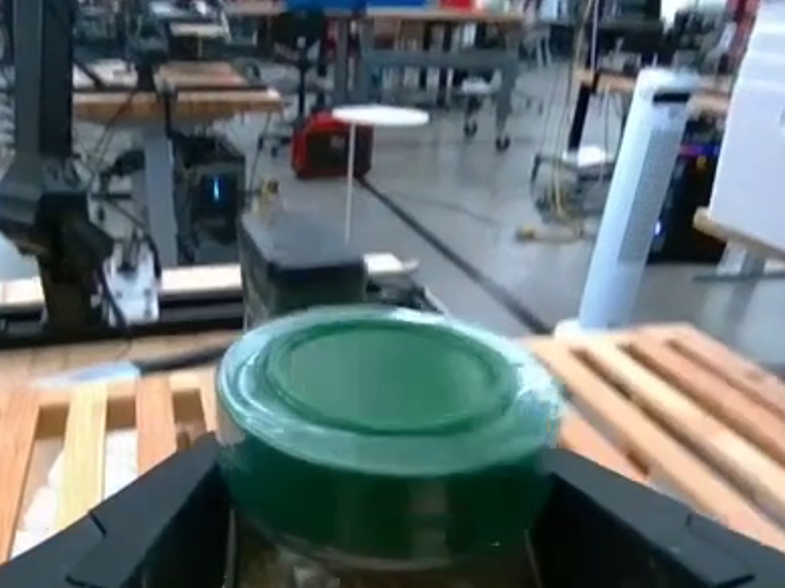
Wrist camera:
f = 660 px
Q: I'd like to know the width of the lid located at (x=391, y=409). I need it in metres.
A: Approximately 0.04 metres
Q: If I'm looking through this camera, how far away is the lid located at (x=391, y=409), in metres?
A: Approximately 0.08 metres
